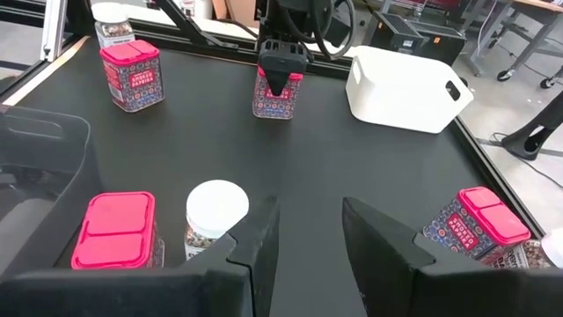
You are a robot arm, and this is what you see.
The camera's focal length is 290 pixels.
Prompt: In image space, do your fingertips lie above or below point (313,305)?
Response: The fingertips appear above point (313,305) in the 2D image.

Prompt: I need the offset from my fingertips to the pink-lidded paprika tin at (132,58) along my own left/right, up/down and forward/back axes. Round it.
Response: 0.21 meters left, 0.05 meters up and 0.30 meters forward to get there.

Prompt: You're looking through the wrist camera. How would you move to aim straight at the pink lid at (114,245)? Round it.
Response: Go 0.13 meters left and 0.07 meters down.

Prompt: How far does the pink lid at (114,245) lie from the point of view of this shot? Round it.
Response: About 0.20 meters.

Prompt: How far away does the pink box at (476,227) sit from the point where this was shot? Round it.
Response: Estimated at 0.29 meters.

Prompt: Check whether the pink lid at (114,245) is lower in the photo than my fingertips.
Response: Yes.

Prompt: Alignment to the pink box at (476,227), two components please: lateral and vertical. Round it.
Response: Shift 0.19 meters right and 0.11 meters down.

